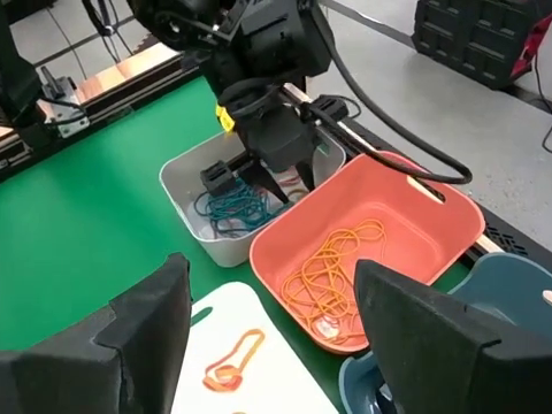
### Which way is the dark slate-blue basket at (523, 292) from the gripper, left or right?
right

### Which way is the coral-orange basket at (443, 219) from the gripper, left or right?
right

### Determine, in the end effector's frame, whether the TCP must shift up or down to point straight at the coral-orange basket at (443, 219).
down

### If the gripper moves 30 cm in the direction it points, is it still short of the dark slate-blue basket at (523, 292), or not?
no

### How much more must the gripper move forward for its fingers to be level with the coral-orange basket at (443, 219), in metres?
around 0.273 m

